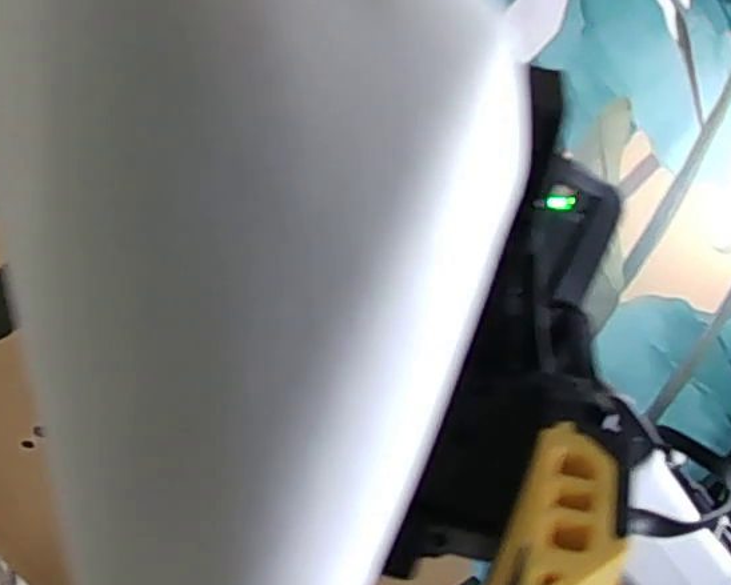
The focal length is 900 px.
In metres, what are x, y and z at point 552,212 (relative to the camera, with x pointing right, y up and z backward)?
(0.066, 0.027, -0.308)

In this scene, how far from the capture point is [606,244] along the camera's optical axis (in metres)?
0.339

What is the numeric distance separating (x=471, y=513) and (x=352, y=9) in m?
0.231

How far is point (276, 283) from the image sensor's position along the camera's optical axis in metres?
0.041

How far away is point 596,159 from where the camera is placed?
75.8 cm

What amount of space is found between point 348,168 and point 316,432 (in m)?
0.012

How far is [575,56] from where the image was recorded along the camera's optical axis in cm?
74.2

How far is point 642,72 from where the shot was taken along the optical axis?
2.472 ft

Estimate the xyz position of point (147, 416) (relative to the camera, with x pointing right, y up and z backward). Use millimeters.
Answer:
(-11, -6, -44)

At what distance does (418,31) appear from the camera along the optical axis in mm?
39

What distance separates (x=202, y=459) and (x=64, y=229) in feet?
0.045

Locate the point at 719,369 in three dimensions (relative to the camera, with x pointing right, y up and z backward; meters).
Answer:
(0.347, -0.082, -0.806)

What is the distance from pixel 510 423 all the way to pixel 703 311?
61.5 centimetres

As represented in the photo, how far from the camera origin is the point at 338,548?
45 mm

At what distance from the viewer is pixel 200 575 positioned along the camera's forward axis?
0.045m

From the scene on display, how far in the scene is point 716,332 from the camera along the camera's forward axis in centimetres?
80.0
